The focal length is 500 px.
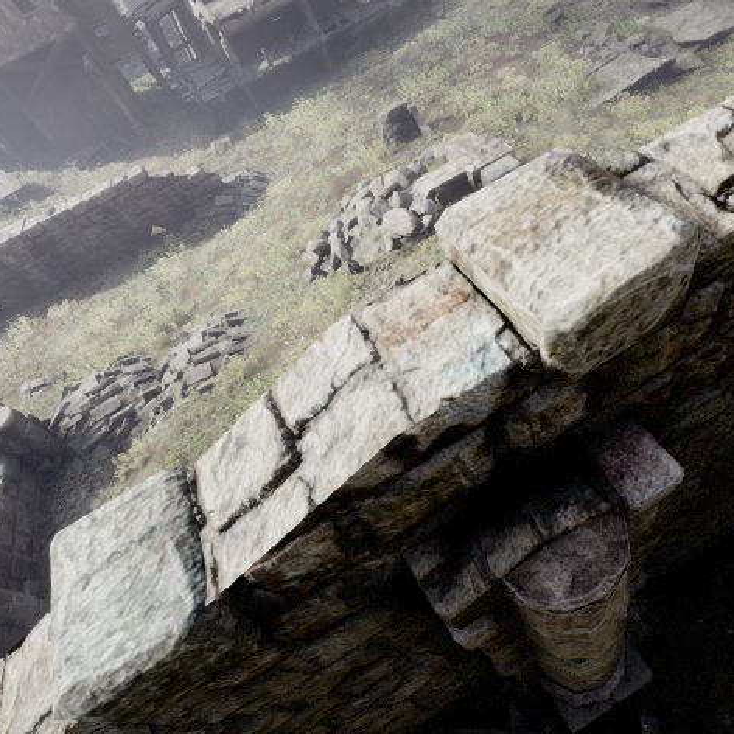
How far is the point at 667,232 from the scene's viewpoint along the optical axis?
1508 mm

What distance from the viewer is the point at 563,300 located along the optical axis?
1.50 m

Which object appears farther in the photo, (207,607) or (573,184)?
(207,607)

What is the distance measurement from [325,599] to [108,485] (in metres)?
12.3

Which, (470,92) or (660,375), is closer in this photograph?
(660,375)

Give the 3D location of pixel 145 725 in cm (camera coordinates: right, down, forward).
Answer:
(-98, 162, 239)

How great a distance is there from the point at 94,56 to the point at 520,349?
35625 millimetres

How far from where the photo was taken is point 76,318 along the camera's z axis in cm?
1904

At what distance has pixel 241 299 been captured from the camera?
15.5 m

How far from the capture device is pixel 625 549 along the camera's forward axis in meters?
2.14

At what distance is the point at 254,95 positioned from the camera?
2679 cm

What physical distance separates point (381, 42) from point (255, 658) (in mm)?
32131

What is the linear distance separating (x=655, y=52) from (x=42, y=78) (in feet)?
99.6

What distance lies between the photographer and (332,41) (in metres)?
28.9

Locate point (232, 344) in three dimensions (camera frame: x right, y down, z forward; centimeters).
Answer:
(-354, -62, 1390)

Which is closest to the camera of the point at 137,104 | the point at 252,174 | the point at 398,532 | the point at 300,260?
the point at 398,532

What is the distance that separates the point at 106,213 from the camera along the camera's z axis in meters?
20.1

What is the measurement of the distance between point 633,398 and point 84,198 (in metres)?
21.8

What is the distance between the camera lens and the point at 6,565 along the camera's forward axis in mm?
11287

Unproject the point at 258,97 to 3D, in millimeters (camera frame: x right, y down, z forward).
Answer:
(-5975, -15397, 28949)

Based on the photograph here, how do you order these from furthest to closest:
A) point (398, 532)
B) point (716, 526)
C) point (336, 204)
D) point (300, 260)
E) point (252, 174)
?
point (252, 174), point (336, 204), point (300, 260), point (716, 526), point (398, 532)

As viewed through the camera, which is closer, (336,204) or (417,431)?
(417,431)

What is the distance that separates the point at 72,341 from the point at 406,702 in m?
17.1
